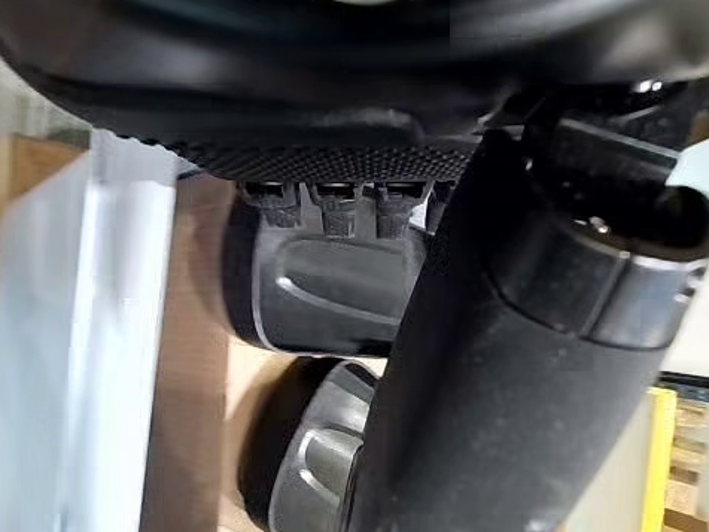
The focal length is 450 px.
[request] The point at <297, 195>: more than 20 cm from the lens or not?
A. No
B. Yes
[reply] A
[request] What depth does the camera see the point at <431, 249> at?
A. 8 cm
B. 4 cm
C. 2 cm
D. 16 cm
[reply] A
[request] Guess how far the point at <660, 331> is from the lens.
A. 7 cm
B. 3 cm
[reply] A
[request] Distance of the point at <551, 400> from the lens?
A. 7 cm
B. 13 cm
[reply] A
